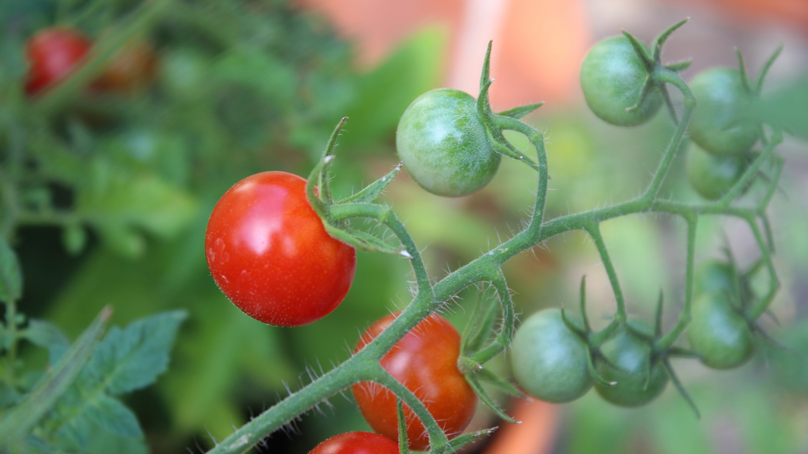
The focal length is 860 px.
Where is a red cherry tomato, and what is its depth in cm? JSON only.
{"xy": [275, 251], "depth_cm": 14.4}
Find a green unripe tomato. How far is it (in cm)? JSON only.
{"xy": [446, 144], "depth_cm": 14.4}
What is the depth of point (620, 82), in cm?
15.3
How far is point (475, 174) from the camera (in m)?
0.146
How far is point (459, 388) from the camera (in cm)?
15.8
